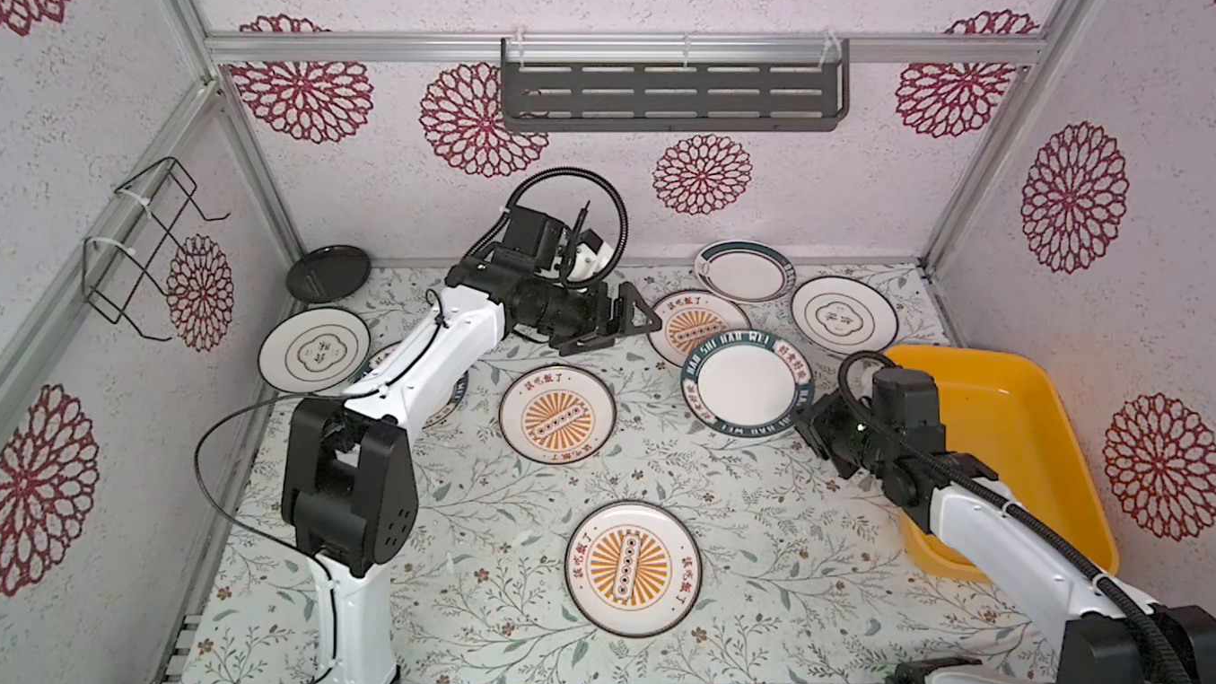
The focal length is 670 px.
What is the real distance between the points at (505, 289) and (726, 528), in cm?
49.1
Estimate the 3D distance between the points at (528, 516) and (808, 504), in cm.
39.5
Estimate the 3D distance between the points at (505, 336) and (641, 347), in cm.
47.8
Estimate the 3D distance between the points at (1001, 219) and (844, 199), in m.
0.246
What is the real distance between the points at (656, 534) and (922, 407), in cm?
39.1
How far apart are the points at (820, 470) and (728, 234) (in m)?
0.485
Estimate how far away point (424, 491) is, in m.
0.955
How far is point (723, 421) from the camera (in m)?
0.902
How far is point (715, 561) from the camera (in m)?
0.888
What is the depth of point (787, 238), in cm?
127.4
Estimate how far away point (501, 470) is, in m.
0.977
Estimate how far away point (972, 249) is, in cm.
121.3
